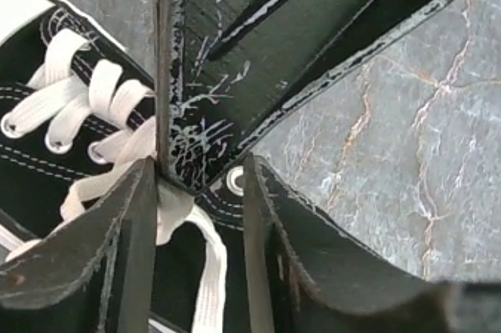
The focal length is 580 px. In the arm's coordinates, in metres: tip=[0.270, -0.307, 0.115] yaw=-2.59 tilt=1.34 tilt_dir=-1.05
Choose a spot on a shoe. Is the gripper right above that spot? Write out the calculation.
Shoe: pixel (18, 107)
Going straight down, the gripper lands at: (201, 171)
Offset right in the picture ≈ -0.059 m
Offset up in the picture ≈ 0.040 m
Picture right, in the arm's axes = (cos(yaw), sin(yaw)) = (cos(-2.59), sin(-2.59)) = (-0.852, -0.524)
Picture up, in the arm's axes = (-sin(yaw), cos(yaw)) = (0.524, -0.852)
Move = offset right × picture right + offset up × picture up = -0.059 × (-0.852, -0.524) + 0.040 × (0.524, -0.852) = (0.071, -0.003) m
Goal = tip + move = (0.270, -0.307) + (0.071, -0.003) = (0.341, -0.310) m
Length of the move = √(0.071² + (-0.003)²) = 0.071 m
Lined up (within 0.02 m)? 0.071 ≥ 0.02, so no
